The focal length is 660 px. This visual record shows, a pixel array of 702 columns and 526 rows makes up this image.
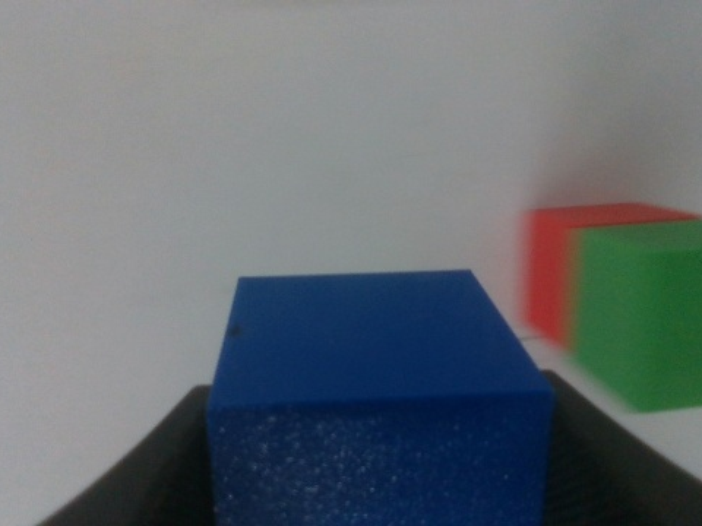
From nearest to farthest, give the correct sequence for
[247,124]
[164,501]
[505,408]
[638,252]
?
1. [164,501]
2. [505,408]
3. [638,252]
4. [247,124]

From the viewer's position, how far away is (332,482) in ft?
0.332

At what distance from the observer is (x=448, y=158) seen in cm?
27.8

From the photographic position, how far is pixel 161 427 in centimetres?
10.0

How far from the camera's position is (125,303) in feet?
0.904

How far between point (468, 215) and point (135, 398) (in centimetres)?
16.1

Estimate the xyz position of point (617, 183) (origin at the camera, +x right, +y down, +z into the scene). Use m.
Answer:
(0.116, -0.035, 0.287)

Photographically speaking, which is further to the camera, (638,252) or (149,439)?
(638,252)

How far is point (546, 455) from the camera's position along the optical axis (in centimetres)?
10.4

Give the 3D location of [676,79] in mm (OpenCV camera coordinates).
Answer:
(139, -79, 282)

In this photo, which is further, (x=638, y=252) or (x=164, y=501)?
(x=638, y=252)

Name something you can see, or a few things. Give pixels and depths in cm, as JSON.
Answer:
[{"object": "green cube", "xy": [683, 316], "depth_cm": 18.7}, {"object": "blue cube", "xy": [375, 387], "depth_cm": 10.5}]

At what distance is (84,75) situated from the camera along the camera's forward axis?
0.854ft

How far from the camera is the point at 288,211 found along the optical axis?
0.276 meters

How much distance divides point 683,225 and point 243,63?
7.00 inches

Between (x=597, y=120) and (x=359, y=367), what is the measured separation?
0.213 metres

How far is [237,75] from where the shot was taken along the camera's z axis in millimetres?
265

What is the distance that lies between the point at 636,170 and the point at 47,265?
0.250m
